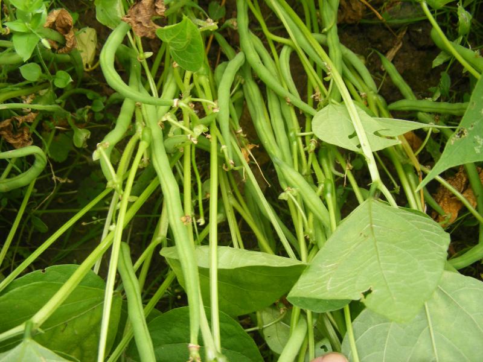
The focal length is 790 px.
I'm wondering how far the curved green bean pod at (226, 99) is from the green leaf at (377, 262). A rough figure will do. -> 6 in
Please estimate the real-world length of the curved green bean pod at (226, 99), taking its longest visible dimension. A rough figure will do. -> 3 in
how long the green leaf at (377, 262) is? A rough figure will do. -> 4 in
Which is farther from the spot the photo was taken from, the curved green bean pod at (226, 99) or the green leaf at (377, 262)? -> the curved green bean pod
